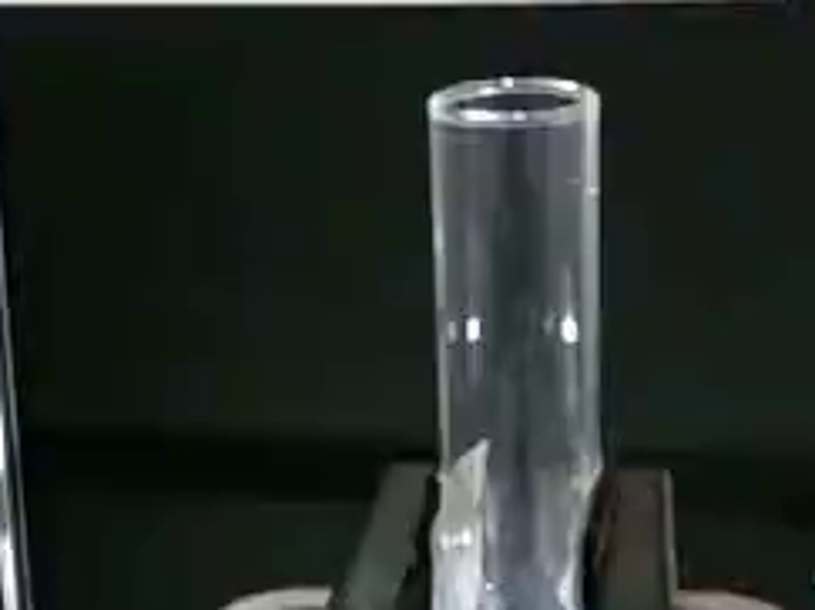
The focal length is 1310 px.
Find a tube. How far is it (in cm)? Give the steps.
Location: (514, 142)
Edges: (441, 487), (595, 487)
Span in the image = 595 - 441 = 154 px
Real span ≈ 1.7 cm
Distance from the camera = focal length × real span / span in the image = 1310 × 1.7 / 154 = 14.5 cm
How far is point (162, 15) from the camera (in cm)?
142.7
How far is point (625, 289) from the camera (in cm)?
143.9
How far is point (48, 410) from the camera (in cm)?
150.8
